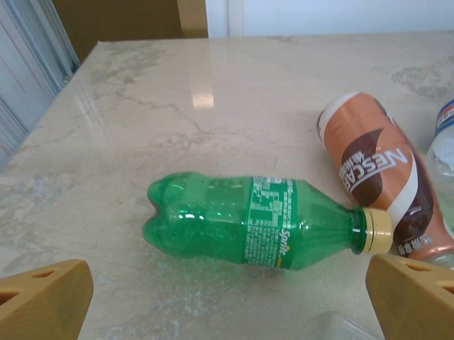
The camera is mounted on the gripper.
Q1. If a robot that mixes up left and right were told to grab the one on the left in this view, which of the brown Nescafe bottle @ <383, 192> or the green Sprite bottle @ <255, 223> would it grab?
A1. the brown Nescafe bottle

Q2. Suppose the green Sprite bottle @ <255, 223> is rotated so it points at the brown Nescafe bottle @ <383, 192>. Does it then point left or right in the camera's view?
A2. right

